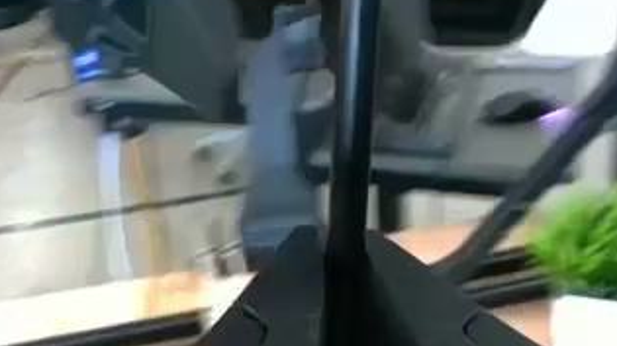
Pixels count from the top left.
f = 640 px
measured depth of the spot at pixel (604, 165): 0.641 meters
the spot at pixel (57, 208) to the spot at pixel (26, 137) dist: 1.158 meters
sensor-to-spot at pixel (26, 137) distance: 3.843 meters
